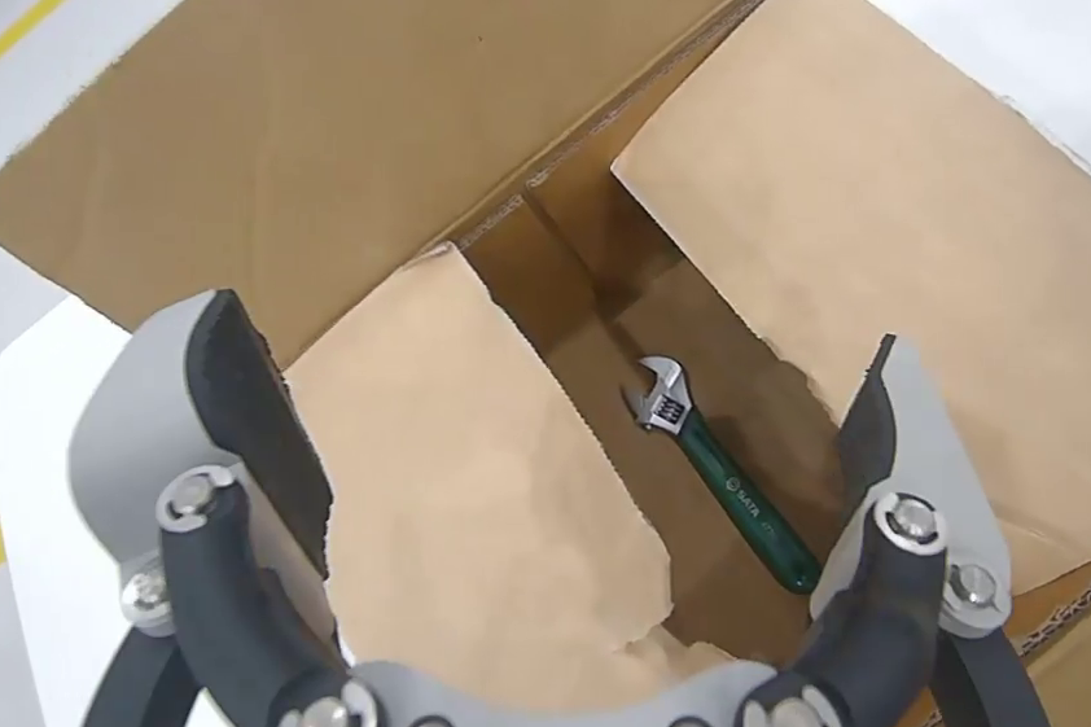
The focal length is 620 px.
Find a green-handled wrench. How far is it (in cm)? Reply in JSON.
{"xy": [722, 478], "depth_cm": 34.6}
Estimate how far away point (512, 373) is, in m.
0.228
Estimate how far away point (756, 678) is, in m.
0.063
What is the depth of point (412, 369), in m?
0.241
